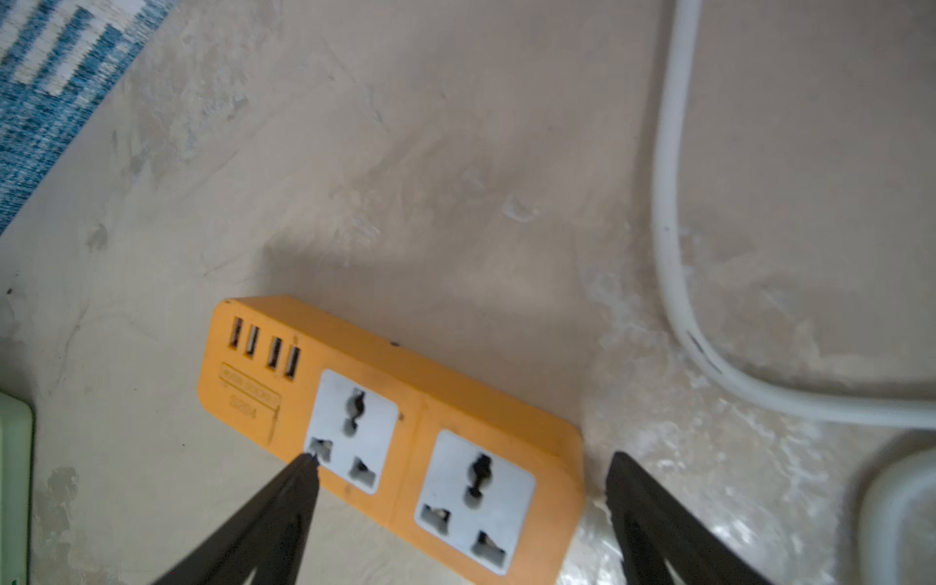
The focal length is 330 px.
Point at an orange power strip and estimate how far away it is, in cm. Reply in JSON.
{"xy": [445, 405], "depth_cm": 11.3}
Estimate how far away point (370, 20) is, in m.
0.159
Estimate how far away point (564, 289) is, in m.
0.131
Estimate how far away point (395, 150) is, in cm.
15.5
